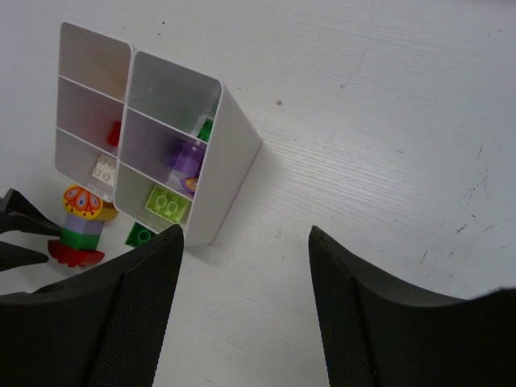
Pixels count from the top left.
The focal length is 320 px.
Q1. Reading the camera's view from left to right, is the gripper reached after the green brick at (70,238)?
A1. yes

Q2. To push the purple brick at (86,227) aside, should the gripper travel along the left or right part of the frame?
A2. left

